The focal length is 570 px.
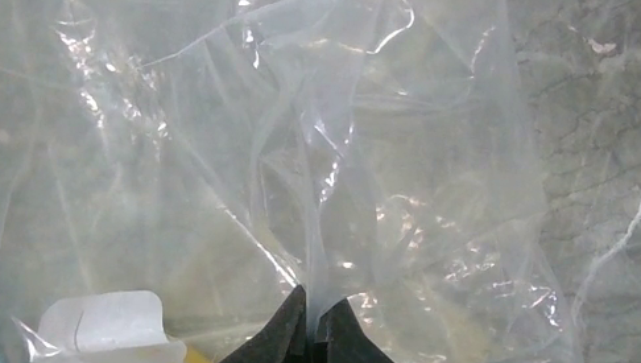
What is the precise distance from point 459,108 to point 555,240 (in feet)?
0.165

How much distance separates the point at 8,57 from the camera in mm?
237

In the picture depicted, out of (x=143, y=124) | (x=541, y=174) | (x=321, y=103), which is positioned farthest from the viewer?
(x=143, y=124)

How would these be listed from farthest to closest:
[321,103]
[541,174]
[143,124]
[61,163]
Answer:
[61,163] → [143,124] → [321,103] → [541,174]

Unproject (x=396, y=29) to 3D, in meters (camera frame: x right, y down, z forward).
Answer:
(0.022, -0.043, 0.168)

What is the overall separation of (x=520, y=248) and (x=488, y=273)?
0.014 meters

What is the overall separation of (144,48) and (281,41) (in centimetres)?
5.5

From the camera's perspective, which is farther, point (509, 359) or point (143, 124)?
point (143, 124)

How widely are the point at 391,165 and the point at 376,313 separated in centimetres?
5.4

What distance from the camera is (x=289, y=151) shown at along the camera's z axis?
19.7 cm

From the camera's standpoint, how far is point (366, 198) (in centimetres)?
19.2

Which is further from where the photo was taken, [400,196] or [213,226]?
[213,226]

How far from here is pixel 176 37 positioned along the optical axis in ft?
0.656

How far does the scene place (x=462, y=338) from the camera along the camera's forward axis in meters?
0.192

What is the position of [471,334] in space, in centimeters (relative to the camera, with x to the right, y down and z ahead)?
(5.2, 5.2, 19.0)

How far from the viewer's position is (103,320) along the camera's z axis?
260 millimetres

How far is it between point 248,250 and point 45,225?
4.03 inches

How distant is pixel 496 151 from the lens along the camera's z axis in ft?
0.555

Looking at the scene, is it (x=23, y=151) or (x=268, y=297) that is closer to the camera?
(x=268, y=297)

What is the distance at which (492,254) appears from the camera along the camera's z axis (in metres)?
0.181

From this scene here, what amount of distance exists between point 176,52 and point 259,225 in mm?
67

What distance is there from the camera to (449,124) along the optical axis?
0.173m

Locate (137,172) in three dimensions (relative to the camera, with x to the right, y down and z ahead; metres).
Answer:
(-0.071, -0.003, 0.227)
